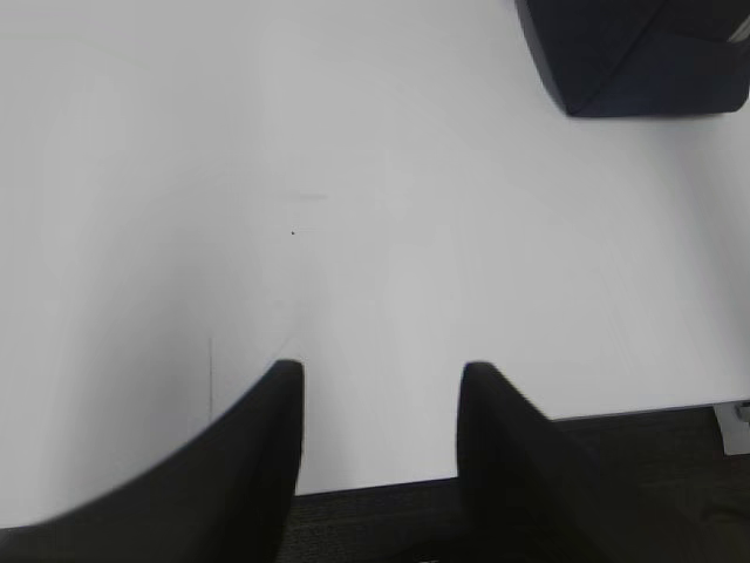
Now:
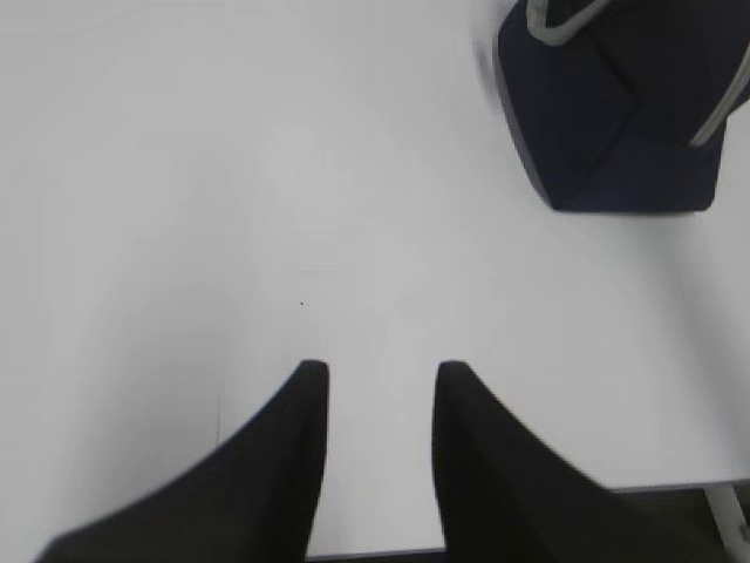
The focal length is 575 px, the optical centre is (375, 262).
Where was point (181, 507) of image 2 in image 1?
on the gripper
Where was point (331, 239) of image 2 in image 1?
[323, 158]
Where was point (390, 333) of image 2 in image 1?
[389, 260]
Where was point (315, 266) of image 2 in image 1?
[307, 189]
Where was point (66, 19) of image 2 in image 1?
out of view
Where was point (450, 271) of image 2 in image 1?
[454, 190]
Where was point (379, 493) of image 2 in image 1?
[379, 426]
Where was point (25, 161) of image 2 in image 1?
out of view
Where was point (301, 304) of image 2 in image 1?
[294, 231]
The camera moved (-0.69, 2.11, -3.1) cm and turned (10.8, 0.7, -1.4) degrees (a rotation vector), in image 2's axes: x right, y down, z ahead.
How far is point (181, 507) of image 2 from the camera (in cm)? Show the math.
Match in image 1: it moves with the camera, so can't triangulate
Depth by eye ≈ 6.5 cm
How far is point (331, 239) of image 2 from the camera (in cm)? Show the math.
Match in image 1: (323, 158)
Lens distortion: small
With the camera's turn undone = (323, 158) rotated by (-10.8, -0.7, 1.4) degrees = (318, 266)
Disparity in y = 266 − 239 = 27 px
Pixels from centre = 266 − 262 = 4 px
Depth = (focal length × move down − pixels from centre × move ahead) / disparity = (575 × 2.11 − 4 × (-3.1)) / 27 = (1213.25 − (-12.4)) / 27 = 1225.65 / 27 = 45.4 cm
